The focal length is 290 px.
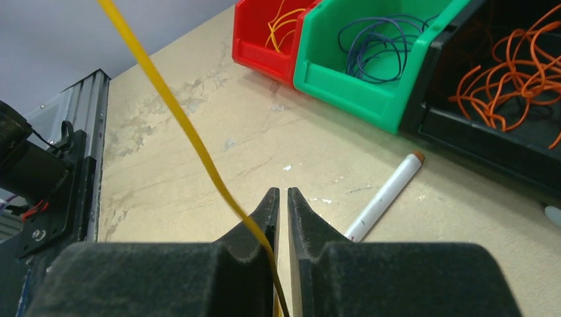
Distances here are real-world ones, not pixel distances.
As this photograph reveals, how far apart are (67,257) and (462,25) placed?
0.235 metres

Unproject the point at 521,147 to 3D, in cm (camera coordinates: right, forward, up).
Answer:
(13.8, 16.6, 0.9)

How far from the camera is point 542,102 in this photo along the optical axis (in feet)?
0.701

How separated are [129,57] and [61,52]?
0.115 meters

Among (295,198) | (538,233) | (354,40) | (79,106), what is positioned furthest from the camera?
(79,106)

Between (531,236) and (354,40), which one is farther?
(354,40)

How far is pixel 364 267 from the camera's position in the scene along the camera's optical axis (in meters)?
0.032

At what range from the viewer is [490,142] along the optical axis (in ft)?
0.583

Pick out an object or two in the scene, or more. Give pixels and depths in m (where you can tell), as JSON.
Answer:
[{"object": "green bin", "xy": [350, 86], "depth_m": 0.244}, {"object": "yellow strand", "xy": [178, 113]}, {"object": "dark blue coil", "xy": [380, 39], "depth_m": 0.317}, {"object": "red bin", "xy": [261, 56], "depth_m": 0.330}, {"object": "black bin", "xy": [476, 142], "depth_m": 0.184}, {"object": "white marker", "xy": [384, 198], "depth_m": 0.215}]

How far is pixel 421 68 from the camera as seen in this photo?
19.6 cm

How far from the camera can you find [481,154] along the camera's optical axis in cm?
18.3

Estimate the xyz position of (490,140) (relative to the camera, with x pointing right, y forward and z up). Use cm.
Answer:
(12.8, 17.8, 1.4)

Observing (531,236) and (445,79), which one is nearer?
(531,236)

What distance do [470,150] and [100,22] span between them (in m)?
0.631

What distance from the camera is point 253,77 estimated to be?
38.1 cm

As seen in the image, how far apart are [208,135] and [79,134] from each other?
0.818 feet

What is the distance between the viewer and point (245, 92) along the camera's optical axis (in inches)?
14.50

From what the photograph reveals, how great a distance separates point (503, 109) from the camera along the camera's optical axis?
0.225 m
